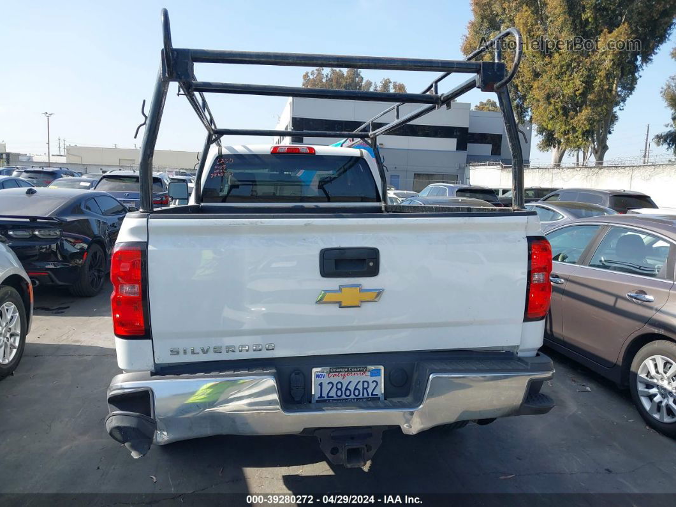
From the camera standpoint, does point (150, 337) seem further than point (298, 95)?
No

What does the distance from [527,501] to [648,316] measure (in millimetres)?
1928

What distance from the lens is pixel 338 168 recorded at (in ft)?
15.3

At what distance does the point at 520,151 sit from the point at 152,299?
7.25 feet

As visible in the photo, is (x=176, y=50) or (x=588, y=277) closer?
(x=176, y=50)

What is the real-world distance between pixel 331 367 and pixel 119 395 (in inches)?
40.8

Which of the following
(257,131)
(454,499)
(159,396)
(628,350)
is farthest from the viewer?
(257,131)

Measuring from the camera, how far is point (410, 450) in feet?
11.2

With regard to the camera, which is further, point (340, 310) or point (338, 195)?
point (338, 195)

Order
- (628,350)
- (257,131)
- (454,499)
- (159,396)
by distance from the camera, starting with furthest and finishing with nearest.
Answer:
(257,131)
(628,350)
(454,499)
(159,396)

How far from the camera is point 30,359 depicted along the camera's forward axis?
16.1 ft

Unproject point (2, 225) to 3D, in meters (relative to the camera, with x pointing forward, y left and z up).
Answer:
(6.41, 4.47, 0.37)

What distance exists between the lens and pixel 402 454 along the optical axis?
3356 mm

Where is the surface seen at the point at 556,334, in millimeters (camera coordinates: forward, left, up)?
(4949, -2243, -832)

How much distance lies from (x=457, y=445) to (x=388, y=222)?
1981mm

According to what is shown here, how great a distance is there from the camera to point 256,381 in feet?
7.57

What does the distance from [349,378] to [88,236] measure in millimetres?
6050

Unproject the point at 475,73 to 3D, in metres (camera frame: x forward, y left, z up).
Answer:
(2.81, -0.80, 1.05)

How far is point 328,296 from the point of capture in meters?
2.44

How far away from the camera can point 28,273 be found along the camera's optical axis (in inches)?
255

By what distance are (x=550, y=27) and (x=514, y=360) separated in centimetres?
2775

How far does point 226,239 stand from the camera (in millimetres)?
2338

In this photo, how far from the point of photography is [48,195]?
7269mm
